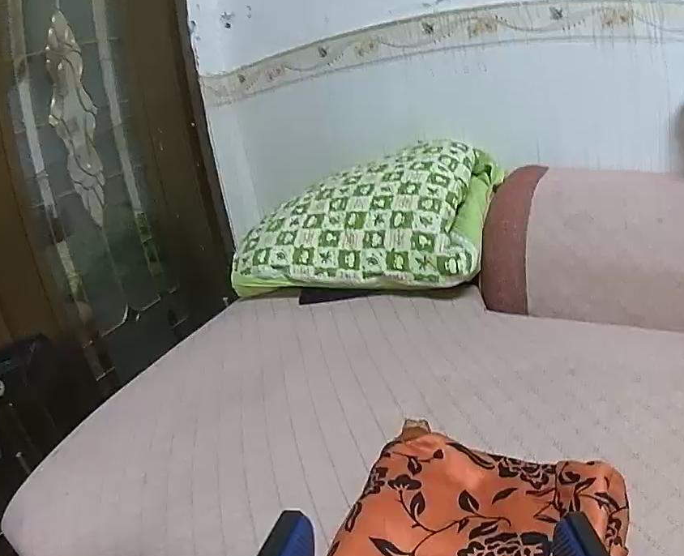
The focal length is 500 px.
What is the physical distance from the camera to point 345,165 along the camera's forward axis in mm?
1372

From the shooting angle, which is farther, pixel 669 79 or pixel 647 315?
pixel 669 79

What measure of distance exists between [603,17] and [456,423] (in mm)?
918

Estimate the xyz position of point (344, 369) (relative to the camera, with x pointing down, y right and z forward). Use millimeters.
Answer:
(139, 4, 750)

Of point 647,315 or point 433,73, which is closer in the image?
point 647,315

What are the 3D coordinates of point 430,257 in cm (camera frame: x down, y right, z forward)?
(-3.8, 15.5, 87.4)

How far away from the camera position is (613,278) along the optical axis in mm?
754

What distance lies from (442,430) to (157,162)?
1.141 m

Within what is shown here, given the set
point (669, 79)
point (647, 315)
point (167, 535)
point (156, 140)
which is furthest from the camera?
point (156, 140)

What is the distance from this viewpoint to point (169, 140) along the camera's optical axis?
1.367 metres

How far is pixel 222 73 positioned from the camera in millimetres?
1458

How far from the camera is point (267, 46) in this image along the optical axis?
4.452ft

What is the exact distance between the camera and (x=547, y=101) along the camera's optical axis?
1.013 metres

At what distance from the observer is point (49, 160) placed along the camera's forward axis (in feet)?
3.482

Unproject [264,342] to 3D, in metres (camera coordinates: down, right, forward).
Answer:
(0.114, -0.142, 0.900)

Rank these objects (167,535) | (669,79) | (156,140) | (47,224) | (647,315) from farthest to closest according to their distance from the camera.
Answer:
1. (156,140)
2. (47,224)
3. (669,79)
4. (647,315)
5. (167,535)

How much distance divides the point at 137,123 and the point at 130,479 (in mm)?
1016

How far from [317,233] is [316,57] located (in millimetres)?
601

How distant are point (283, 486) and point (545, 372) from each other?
15.34 inches

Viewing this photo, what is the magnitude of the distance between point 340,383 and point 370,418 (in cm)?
10.9

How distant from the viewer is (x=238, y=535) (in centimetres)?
45.9

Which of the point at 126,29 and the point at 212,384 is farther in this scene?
the point at 126,29

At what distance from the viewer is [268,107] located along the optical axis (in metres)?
1.433
